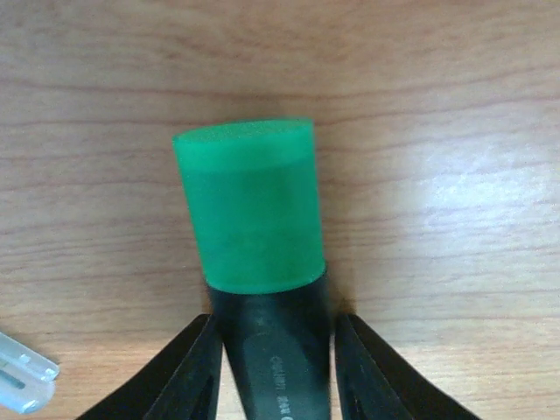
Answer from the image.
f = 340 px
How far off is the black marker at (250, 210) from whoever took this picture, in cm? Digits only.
6.7

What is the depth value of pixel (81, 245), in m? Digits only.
0.087

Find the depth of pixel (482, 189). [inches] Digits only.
2.9

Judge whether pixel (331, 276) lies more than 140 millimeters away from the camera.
No

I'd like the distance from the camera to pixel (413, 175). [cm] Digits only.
7.4

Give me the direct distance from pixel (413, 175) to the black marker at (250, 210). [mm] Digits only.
37

